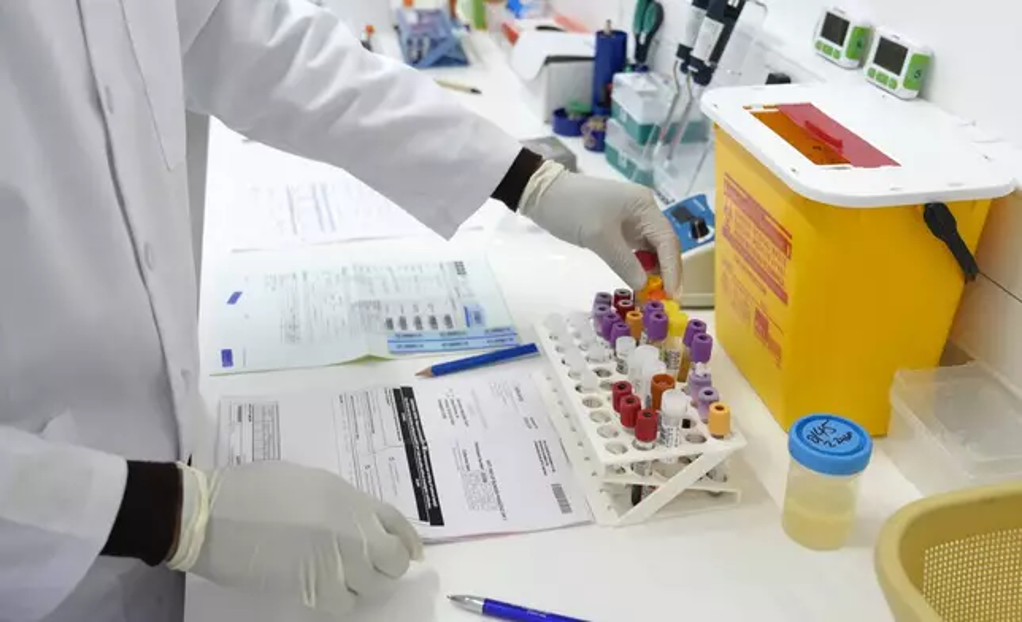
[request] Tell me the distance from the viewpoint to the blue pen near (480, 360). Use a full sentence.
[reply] The estimated depth of the blue pen near (480, 360) from the camera is 1236 mm.
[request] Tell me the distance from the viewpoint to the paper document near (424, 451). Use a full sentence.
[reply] The estimated depth of the paper document near (424, 451) from the camera is 1125 mm.
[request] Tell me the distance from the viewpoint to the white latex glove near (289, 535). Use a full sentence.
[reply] The estimated depth of the white latex glove near (289, 535) from the camera is 978 mm.
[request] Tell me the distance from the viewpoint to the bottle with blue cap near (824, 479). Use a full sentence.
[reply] The estimated depth of the bottle with blue cap near (824, 479) from the camera is 1021 mm.
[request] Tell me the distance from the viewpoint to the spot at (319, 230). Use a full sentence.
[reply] The estimated depth of the spot at (319, 230) from the camera is 1484 mm.
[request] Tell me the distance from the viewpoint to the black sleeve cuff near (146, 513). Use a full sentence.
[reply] The estimated depth of the black sleeve cuff near (146, 513) from the camera is 956 mm.
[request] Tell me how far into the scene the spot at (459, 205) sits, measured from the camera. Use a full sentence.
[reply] The spot at (459, 205) lies at roughly 1306 mm from the camera.
